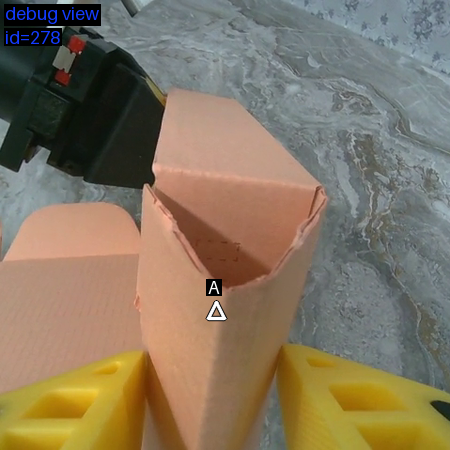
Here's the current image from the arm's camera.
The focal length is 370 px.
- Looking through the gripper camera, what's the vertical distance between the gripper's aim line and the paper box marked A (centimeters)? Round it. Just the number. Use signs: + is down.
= -3
